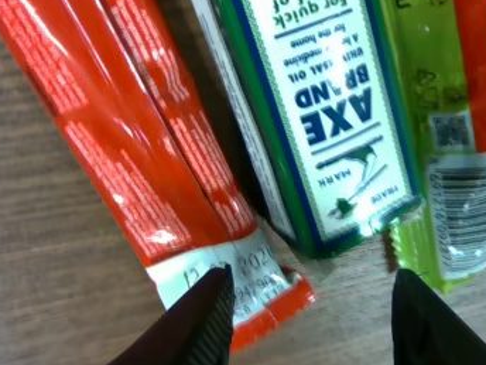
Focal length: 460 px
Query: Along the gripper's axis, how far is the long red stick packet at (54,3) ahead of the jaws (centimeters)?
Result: Approx. 1.3 centimeters
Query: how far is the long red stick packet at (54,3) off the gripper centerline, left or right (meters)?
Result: 0.048 meters to the left
